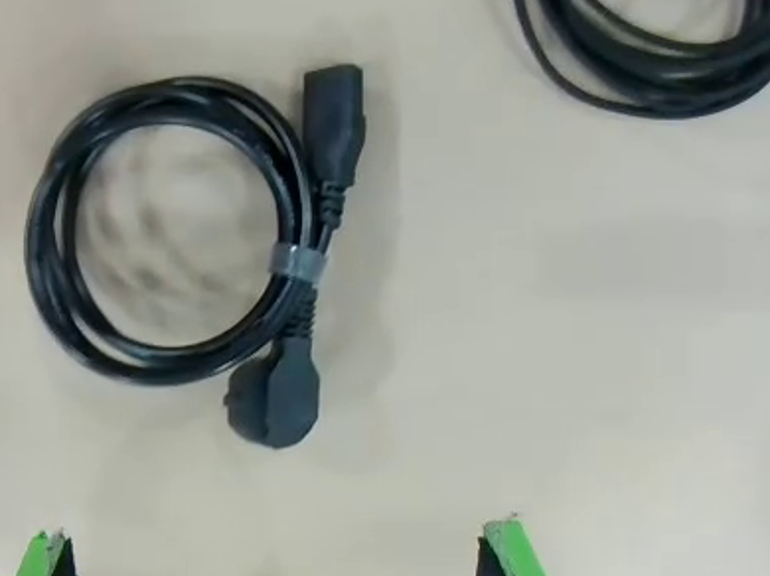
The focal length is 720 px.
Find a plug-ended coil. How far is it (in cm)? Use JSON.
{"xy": [299, 257], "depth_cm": 25.0}
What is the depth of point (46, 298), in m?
0.263
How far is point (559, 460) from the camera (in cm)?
31.1
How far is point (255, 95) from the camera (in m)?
0.263
